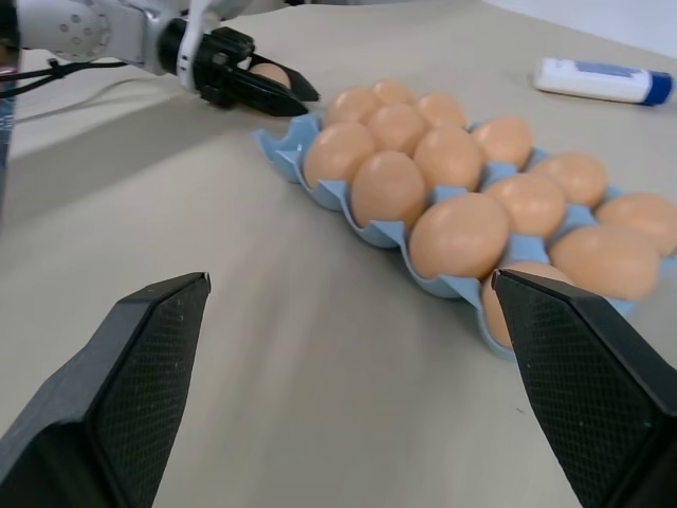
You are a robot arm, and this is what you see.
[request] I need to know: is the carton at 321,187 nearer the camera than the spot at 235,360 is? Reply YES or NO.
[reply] NO
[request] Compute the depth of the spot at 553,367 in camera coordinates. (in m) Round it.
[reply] Close to 0.08 meters.
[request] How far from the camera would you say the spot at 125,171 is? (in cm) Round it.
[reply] Looks like 31 centimeters.
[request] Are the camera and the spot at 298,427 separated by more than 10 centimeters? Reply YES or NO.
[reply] YES
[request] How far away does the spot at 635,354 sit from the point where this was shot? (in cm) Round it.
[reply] I'd estimate 6 centimeters.
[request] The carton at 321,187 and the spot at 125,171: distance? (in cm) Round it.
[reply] They're about 16 centimeters apart.
